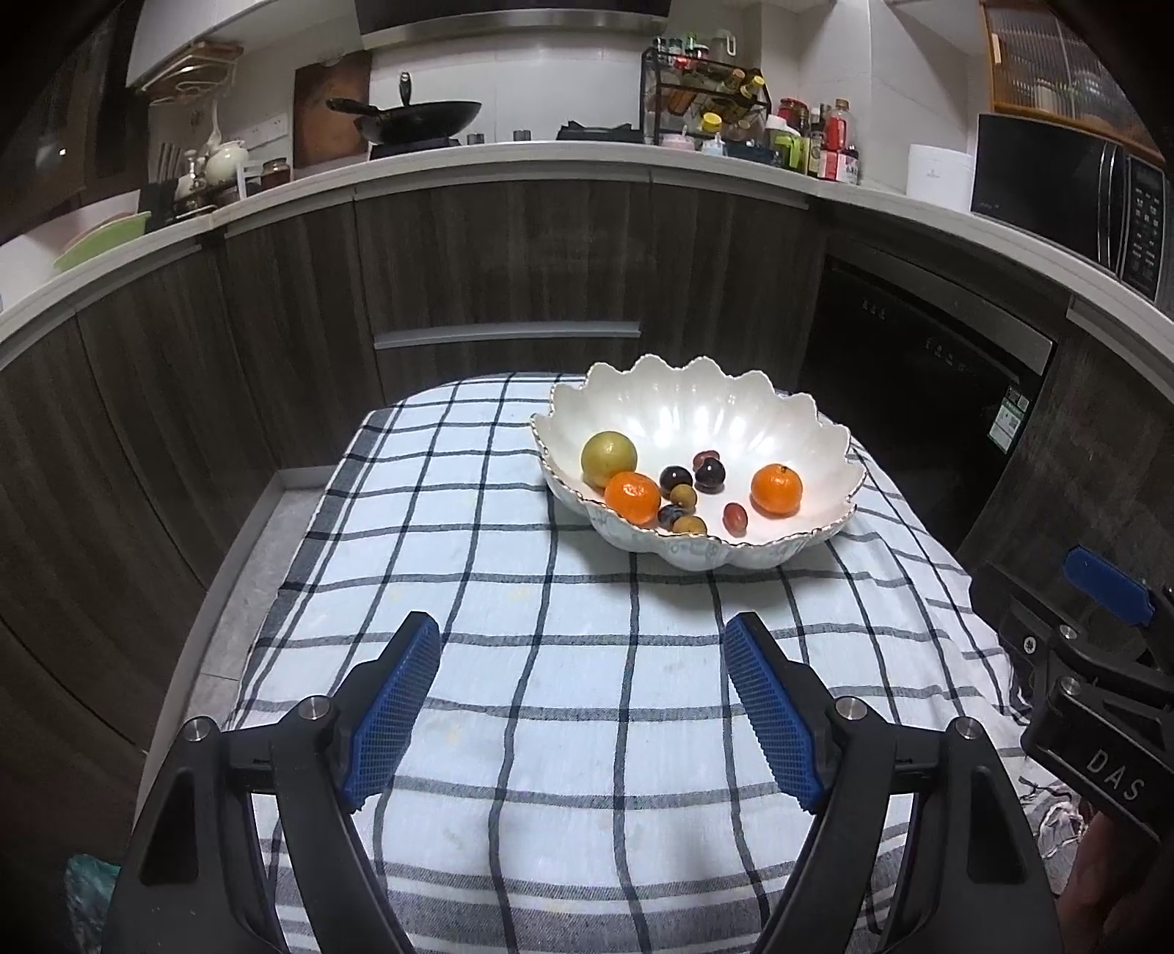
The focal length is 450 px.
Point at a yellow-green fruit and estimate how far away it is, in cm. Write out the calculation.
Position in the image: (609, 452)
Edge pixels: (582, 471), (632, 442)
Size in pixels = √((632 − 582)² + (471 − 442)²) = 58 px
Physical size ≈ 4.8 cm
Depth = focal length × physical size ÷ size in pixels = 450 × 4.8 ÷ 58 = 37.2 cm
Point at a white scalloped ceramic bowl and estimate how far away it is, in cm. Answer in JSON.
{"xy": [674, 412], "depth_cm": 46.4}
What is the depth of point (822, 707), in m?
0.073
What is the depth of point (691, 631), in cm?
28.7
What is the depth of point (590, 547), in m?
0.346
